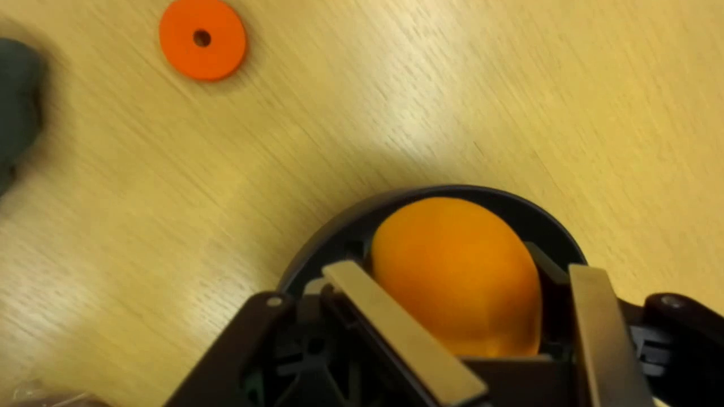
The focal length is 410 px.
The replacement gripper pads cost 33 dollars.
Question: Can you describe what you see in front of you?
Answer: I see a light wood-grain surface with a black bowl on it, and a rounded orange object in the bowl between my gripper's jaws. An orange disc with a hole in it lies near the top, and a dark greyish-green object is partly visible at the left edge. Something brownish and shiny just shows at the bottom left.

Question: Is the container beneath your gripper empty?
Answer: No, there is a rounded object in it.

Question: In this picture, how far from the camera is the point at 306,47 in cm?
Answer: 20.5

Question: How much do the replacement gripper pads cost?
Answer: 33 dollars

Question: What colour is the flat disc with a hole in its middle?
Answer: Orange, slightly reddish

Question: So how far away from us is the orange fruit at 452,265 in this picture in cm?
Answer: 12.3

